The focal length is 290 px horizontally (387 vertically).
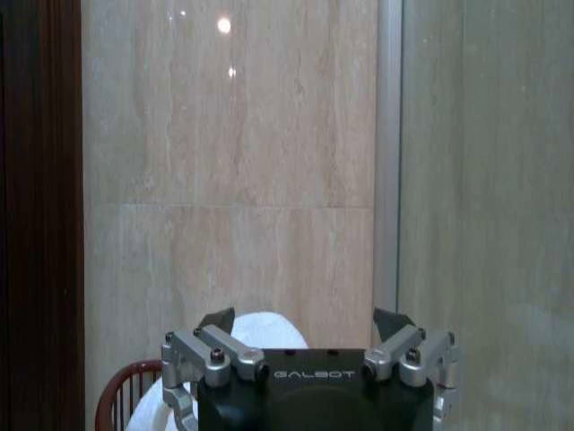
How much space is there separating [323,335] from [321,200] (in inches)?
7.56

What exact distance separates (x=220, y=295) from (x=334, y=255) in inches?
8.72

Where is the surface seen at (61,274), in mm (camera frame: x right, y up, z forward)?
(-372, -66, 467)

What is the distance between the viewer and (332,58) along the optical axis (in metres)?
0.540

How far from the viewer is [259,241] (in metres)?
0.539

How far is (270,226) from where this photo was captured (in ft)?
1.771

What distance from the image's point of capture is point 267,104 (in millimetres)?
531

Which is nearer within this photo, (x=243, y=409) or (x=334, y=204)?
(x=243, y=409)

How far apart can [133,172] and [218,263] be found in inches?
7.58

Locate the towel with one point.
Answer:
[269,330]

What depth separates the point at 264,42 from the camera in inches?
20.75

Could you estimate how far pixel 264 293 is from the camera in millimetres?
543

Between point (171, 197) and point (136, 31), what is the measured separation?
224mm

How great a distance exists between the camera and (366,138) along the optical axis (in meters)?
0.552

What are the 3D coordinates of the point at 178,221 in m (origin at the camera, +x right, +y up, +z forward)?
(-0.201, -0.002, 0.524)

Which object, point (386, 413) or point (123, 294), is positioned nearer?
point (386, 413)

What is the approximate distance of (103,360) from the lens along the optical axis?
0.520 meters
